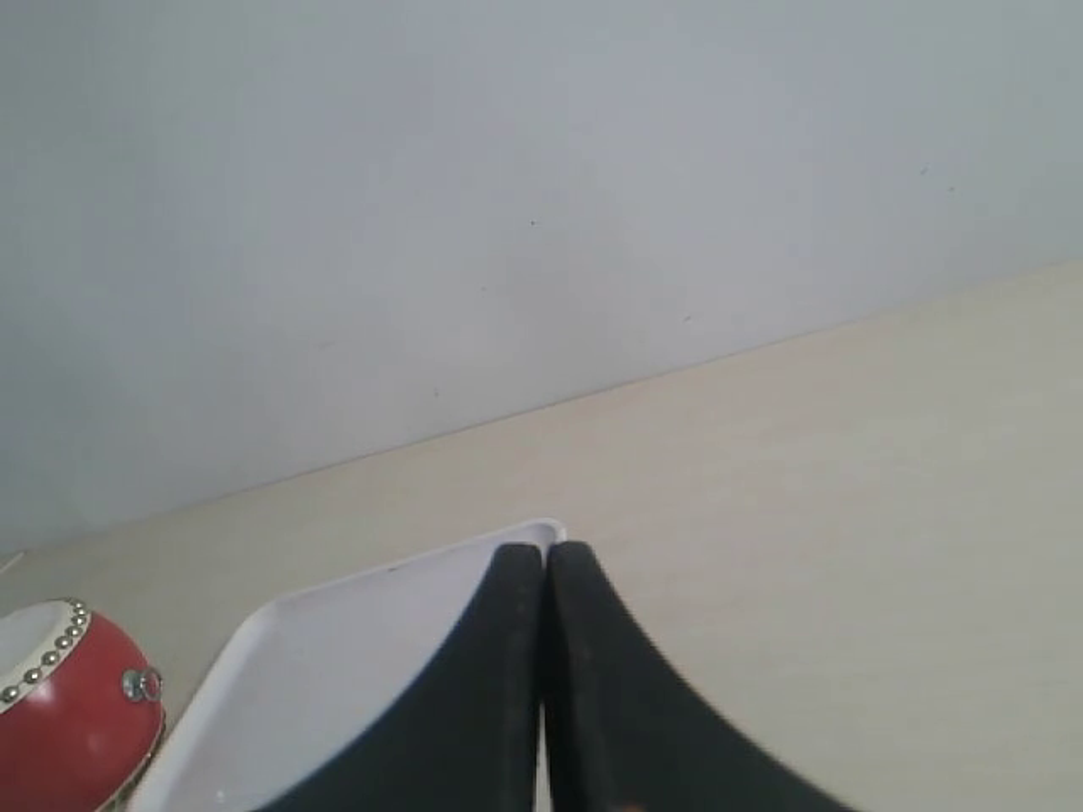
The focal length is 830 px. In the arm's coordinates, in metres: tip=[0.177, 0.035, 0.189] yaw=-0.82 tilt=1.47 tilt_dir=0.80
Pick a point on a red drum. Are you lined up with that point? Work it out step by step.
Red drum: at (80, 692)
Going straight down, the gripper lands: below the picture
Error right in the picture ≈ -0.345 m
Error up in the picture ≈ 0.243 m
Picture right, in the arm's axes = (cos(yaw), sin(yaw)) = (cos(-0.82), sin(-0.82)) = (0.682, -0.731)
Picture up, in the arm's axes = (-sin(yaw), cos(yaw)) = (0.731, 0.682)
Move = error right * picture right + error up * picture up = -0.345 * (0.682, -0.731) + 0.243 * (0.731, 0.682) = (-0.058, 0.418) m
Goal = tip + move = (0.177, 0.035) + (-0.058, 0.418) = (0.119, 0.453) m
Distance to move = sqrt((-0.058)^2 + 0.418^2) = 0.422 m
Lined up (within 0.02 m)? 0.422 >= 0.02, so no
